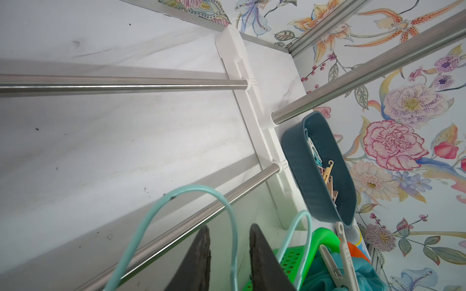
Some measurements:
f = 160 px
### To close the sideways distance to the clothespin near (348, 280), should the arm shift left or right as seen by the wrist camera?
right

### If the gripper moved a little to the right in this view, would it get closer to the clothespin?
yes

